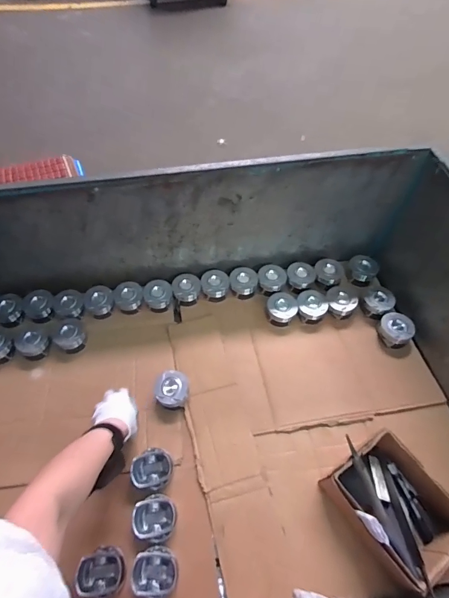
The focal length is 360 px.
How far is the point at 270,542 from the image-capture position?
65.0 centimetres

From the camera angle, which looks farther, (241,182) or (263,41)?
(263,41)

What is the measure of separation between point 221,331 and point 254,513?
38.8 cm

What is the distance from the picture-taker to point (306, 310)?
89.7cm

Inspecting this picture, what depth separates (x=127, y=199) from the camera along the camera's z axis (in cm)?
73.6

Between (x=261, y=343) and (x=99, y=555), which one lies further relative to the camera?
(x=261, y=343)

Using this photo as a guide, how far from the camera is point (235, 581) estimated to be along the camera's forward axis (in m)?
0.626

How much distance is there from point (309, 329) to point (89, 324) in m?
0.554

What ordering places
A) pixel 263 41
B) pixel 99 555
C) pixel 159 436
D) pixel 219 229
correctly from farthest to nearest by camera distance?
pixel 263 41 > pixel 219 229 > pixel 159 436 > pixel 99 555

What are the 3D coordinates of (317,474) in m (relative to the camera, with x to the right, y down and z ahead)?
(0.178, 0.339, 0.721)

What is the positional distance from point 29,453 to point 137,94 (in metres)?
1.967

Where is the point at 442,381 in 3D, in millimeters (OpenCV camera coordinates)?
(474, 177, 819)

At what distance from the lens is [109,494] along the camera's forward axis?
68.3 cm

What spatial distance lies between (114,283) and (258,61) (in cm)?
190.1

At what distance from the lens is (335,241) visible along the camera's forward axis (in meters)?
0.979

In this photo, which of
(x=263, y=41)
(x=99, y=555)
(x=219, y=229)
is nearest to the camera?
(x=99, y=555)

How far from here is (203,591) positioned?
620 millimetres

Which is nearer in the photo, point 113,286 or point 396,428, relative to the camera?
point 396,428

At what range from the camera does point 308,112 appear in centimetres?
196.7

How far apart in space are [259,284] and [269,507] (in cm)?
50.4

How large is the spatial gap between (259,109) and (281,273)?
1.435 metres

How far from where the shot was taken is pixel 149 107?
1984 mm

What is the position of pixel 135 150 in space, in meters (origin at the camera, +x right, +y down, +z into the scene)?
(-0.513, -0.859, 2.012)
